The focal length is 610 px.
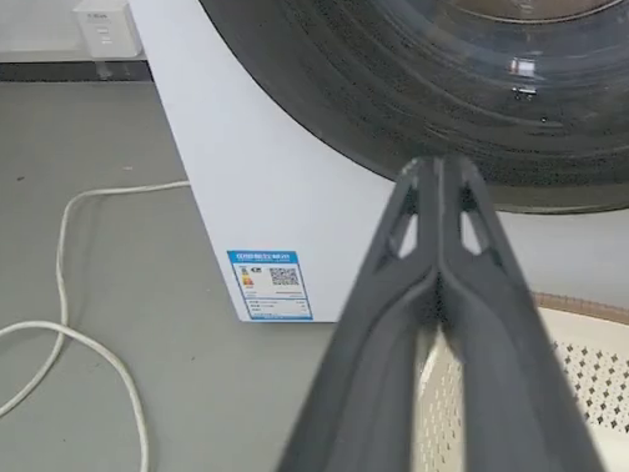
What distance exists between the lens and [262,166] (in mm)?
542

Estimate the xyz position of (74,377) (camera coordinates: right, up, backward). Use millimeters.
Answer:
(-251, -148, -751)

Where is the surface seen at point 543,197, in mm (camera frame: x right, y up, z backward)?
(176, 27, -454)

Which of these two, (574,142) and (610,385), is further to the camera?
(610,385)

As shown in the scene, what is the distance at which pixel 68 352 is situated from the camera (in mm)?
778

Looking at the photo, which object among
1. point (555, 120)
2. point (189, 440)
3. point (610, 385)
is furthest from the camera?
point (189, 440)

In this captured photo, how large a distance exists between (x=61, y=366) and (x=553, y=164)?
1.925ft

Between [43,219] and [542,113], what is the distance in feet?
2.510

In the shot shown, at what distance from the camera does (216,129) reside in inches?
20.58

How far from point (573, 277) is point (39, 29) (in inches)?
41.34

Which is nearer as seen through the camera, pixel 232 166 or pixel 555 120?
pixel 555 120

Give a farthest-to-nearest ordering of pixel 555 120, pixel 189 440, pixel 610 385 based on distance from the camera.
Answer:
pixel 189 440 → pixel 610 385 → pixel 555 120

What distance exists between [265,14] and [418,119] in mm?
131

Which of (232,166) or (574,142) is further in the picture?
(232,166)

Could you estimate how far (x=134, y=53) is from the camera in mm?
1140

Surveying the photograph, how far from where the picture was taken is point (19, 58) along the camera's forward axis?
1.232 m

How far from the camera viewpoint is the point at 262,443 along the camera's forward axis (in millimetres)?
647

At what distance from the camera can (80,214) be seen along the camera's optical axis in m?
0.953

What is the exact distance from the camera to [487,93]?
432 mm

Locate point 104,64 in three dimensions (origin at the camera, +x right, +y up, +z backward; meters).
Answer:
(-0.386, 0.321, -1.203)

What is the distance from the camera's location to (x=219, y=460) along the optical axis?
64.5 cm

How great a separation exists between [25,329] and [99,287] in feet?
0.285

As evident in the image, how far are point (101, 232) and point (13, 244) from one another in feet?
0.390
